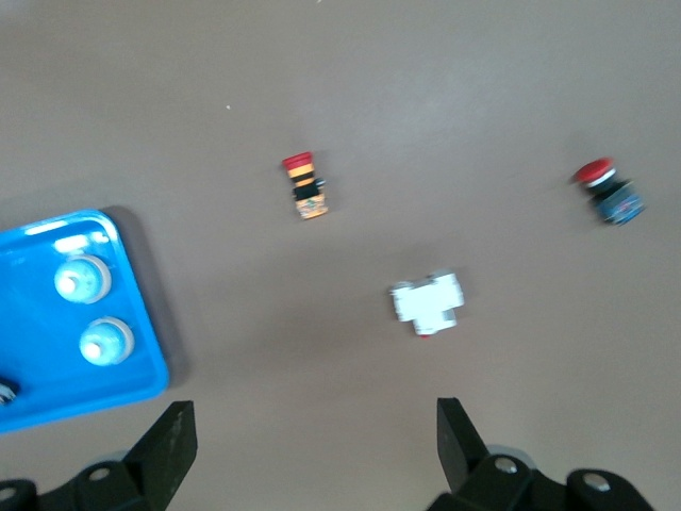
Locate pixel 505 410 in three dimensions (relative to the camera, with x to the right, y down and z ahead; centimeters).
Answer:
(22.7, 21.3, 56.9)

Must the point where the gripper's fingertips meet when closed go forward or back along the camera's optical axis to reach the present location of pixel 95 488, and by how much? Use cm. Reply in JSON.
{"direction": "back", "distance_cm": 6.6}

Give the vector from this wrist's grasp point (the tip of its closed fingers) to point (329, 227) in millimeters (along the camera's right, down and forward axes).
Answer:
(-7, -98, 369)

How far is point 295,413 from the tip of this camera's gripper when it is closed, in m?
0.456

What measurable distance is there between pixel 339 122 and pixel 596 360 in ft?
1.516

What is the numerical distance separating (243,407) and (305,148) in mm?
371

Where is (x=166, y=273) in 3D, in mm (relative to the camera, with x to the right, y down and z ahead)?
(-238, 21, 555)

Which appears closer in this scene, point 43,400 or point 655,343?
point 655,343

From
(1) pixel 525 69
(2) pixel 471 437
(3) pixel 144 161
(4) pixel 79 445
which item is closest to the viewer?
(2) pixel 471 437

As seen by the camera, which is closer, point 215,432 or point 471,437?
point 471,437

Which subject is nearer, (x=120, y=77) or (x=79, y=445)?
(x=120, y=77)

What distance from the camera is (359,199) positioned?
0.524 meters

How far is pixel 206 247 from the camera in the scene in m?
0.546

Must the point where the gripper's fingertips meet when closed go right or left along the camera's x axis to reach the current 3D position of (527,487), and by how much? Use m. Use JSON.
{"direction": "right", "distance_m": 0.054}

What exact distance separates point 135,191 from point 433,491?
0.593 metres

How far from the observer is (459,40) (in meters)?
0.483

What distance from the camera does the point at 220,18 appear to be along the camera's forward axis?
1.611 feet

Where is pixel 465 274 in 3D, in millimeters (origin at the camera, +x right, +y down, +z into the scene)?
(160, 22, 536)

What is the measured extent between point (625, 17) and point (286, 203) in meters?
0.452

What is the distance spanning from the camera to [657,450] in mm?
570

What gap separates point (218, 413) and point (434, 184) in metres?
0.439

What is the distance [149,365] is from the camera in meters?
0.579

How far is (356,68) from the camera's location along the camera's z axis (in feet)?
1.623

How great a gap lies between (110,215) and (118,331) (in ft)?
0.509

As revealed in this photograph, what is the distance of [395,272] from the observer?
54.0cm

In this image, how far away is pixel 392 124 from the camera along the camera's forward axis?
505mm

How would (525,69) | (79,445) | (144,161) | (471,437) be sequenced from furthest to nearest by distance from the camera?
1. (79,445)
2. (144,161)
3. (525,69)
4. (471,437)
